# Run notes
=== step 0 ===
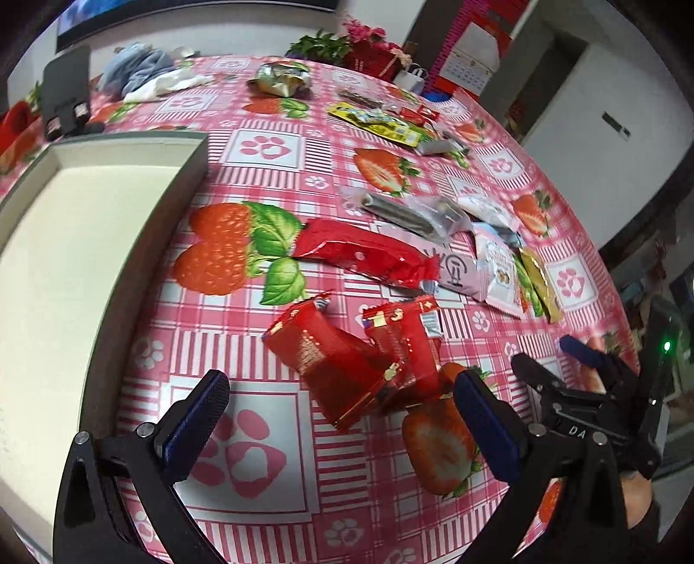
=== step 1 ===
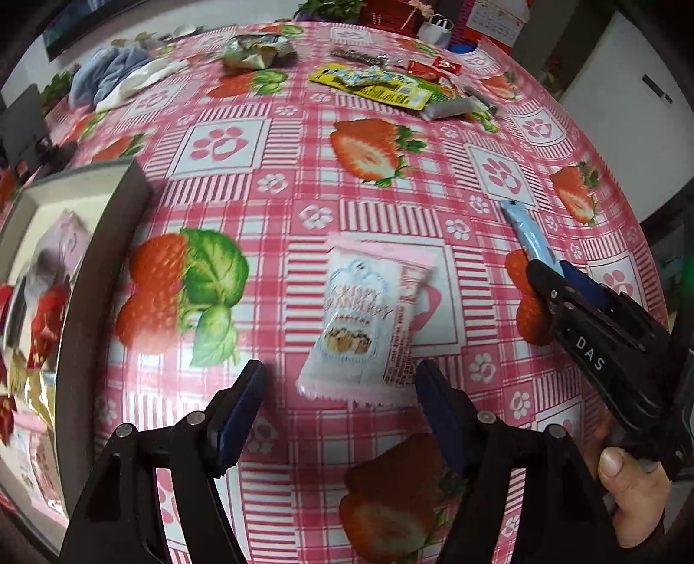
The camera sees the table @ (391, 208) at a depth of 164 mm.
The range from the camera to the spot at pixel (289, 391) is 121 mm.
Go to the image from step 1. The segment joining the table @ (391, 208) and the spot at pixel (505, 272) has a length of 92 mm.
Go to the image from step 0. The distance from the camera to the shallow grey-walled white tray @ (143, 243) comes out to 107 mm.
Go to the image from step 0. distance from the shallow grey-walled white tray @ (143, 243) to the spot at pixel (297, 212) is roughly 109 mm
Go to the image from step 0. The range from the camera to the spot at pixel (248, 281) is 147 mm.
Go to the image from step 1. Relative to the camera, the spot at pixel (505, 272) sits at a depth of 161 mm.
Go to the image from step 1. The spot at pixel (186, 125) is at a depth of 174 mm.
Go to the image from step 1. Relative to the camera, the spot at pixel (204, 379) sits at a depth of 117 mm.
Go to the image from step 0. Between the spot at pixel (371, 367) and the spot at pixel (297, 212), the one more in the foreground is the spot at pixel (371, 367).
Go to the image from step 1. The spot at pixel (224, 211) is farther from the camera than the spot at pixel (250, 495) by 49 mm.
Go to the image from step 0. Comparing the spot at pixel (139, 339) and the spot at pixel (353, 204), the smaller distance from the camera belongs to the spot at pixel (139, 339).
